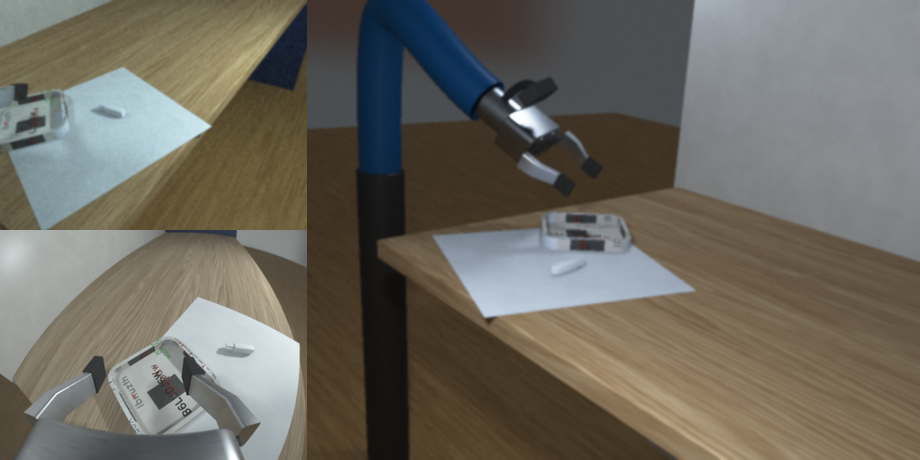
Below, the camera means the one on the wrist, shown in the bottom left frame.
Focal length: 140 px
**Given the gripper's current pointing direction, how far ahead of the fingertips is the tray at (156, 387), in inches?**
2.0 inches

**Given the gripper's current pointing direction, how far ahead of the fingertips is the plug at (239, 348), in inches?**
3.1 inches

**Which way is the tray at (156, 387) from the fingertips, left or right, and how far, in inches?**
right: 0.6 inches

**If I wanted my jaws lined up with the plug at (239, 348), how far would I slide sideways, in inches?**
right: 6.4 inches

